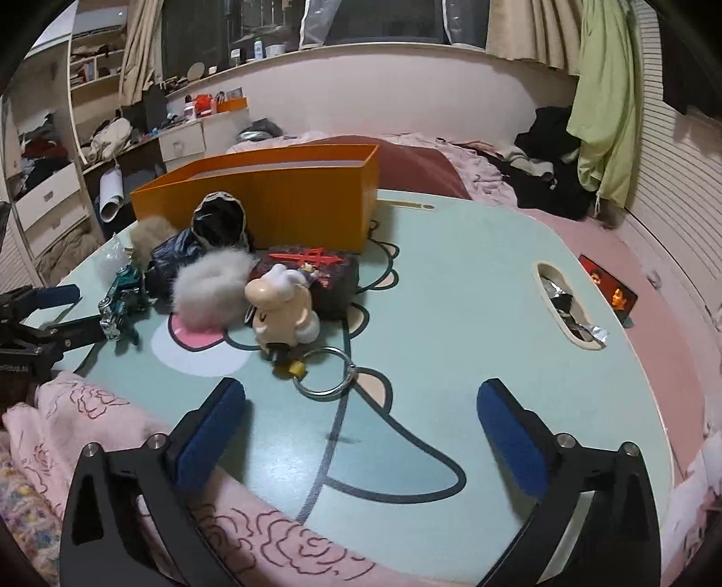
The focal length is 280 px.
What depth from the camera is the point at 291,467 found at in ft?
0.295

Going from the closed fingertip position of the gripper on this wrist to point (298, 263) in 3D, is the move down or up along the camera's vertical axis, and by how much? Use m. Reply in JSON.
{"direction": "up", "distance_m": 0.058}

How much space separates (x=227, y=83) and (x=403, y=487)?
1952mm

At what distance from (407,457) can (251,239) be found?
0.166m

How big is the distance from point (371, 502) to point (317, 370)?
0.066 meters

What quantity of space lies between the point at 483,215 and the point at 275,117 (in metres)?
1.525

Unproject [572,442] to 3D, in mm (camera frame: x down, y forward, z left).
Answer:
(42, 57, -65)

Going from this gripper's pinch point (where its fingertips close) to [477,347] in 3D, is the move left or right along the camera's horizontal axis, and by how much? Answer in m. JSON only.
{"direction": "right", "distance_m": 0.062}

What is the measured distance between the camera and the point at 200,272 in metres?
0.143

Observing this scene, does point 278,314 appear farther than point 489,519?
Yes

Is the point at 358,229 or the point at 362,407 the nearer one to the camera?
the point at 362,407

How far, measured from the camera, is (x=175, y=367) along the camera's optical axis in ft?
0.403

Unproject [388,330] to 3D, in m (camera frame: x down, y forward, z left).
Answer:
(0.014, 0.148, -0.016)

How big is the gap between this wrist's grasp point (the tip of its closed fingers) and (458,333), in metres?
0.059

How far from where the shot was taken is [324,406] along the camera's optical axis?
0.112 metres

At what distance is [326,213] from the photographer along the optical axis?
0.188 m

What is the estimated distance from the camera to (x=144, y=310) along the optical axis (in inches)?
6.18

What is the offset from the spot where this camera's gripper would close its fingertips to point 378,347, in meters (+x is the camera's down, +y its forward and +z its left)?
(-0.014, 0.009, -0.009)

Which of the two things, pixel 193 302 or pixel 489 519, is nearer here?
pixel 489 519

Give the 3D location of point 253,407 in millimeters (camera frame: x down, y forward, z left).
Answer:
(46, 110, 46)

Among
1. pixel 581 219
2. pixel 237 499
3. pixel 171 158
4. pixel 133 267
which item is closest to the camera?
pixel 237 499

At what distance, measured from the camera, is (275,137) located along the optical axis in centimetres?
130.9

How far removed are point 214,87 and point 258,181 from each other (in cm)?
182.9

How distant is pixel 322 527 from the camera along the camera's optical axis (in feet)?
0.235

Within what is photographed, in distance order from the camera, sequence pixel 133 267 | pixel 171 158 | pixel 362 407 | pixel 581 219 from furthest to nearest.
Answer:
pixel 171 158 > pixel 581 219 > pixel 133 267 > pixel 362 407

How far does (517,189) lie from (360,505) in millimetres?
1004

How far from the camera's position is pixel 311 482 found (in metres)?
0.085
